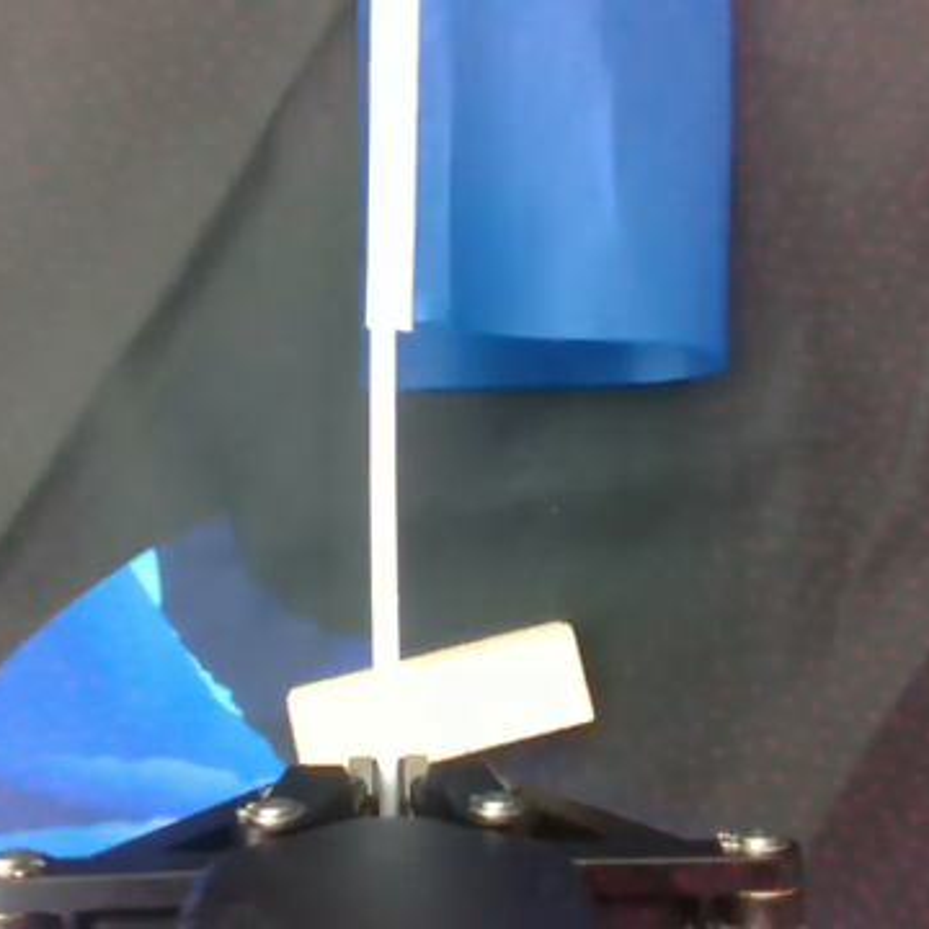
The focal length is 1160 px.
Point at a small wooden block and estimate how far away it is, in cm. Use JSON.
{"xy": [483, 695], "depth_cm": 29.7}
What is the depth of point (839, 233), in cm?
31.7
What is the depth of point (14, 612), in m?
0.303
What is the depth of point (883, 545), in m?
0.315
